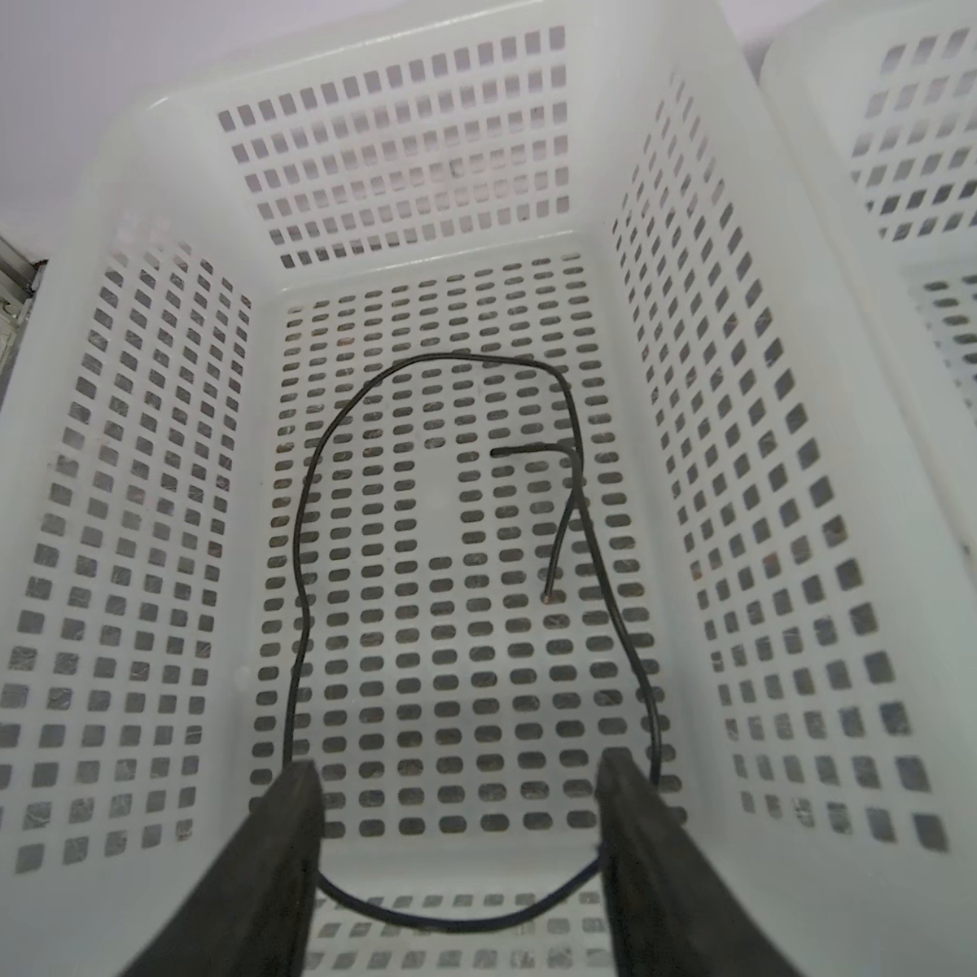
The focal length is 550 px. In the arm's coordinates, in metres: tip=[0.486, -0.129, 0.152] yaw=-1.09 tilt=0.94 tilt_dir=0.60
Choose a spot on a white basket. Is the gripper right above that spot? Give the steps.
White basket: pixel (570, 215)
Going straight down, the gripper lands at: (500, 787)
Error right in the image ≈ 0.052 m
Error up in the image ≈ 0.250 m
Image right, in the arm's axes = (cos(yaw), sin(yaw)) = (cos(-1.09), sin(-1.09)) = (0.462, -0.887)
Image up, in the arm's axes = (-sin(yaw), cos(yaw)) = (0.887, 0.462)
Move = error right × image right + error up × image up = 0.052 × (0.462, -0.887) + 0.250 × (0.887, 0.462) = (0.246, 0.069) m
Goal = tip + move = (0.486, -0.129) + (0.246, 0.069) = (0.732, -0.060) m
Distance to move = √(0.246² + 0.069²) = 0.255 m
Lined up (within 0.02 m)? 0.255 ≥ 0.02, so no
